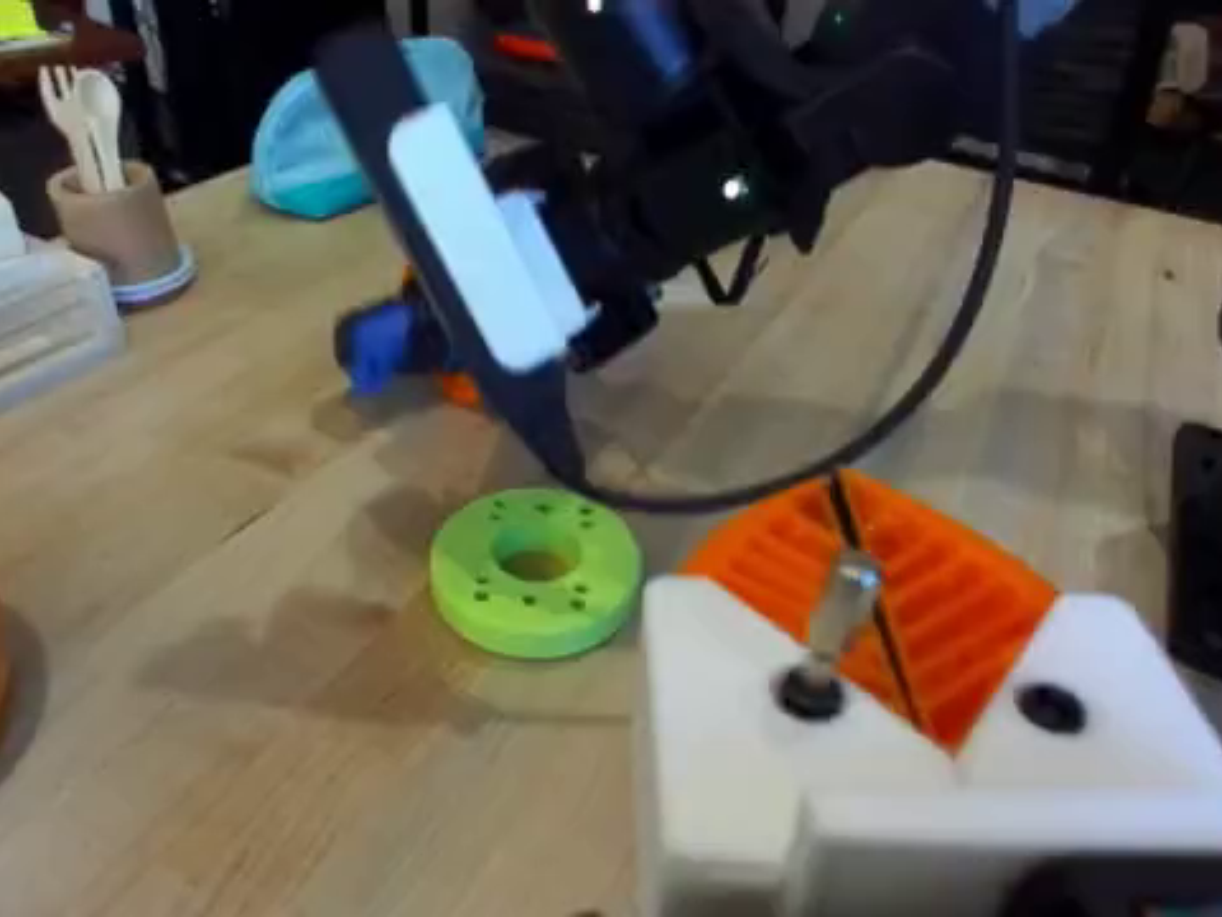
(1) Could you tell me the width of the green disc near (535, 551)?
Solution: 8.5 cm
